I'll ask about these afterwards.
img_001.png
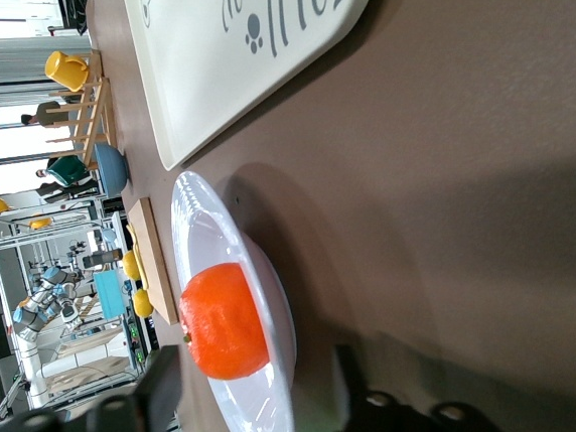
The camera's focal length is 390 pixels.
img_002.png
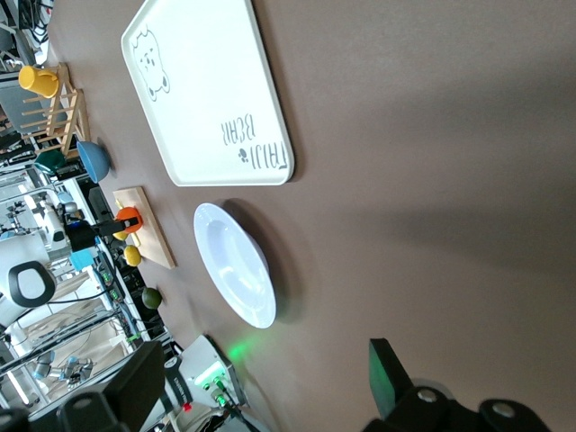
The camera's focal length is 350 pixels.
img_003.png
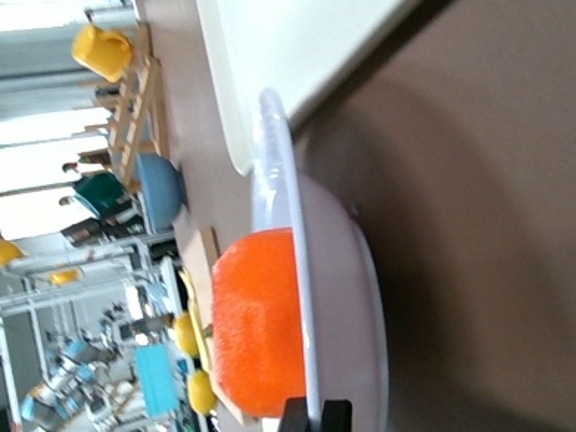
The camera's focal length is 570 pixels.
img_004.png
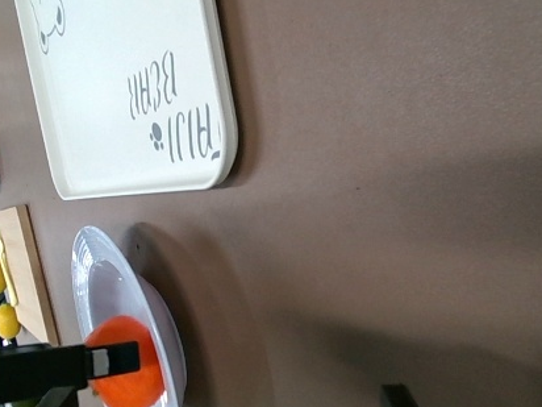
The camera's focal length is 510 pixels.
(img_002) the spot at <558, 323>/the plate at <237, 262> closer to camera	The spot at <558, 323>.
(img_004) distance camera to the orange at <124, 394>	14 inches.
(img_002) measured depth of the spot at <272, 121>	15 inches.
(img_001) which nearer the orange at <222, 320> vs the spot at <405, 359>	The spot at <405, 359>.
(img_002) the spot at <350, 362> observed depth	18 inches.
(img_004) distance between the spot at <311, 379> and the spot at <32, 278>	27 inches.
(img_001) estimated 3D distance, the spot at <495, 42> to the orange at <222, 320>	7 inches.
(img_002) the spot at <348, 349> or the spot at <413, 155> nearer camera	The spot at <413, 155>.
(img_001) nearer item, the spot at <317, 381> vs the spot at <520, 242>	The spot at <520, 242>.
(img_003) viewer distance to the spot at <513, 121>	5 inches.
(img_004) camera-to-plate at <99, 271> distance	18 inches.
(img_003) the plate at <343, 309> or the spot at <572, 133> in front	The spot at <572, 133>.
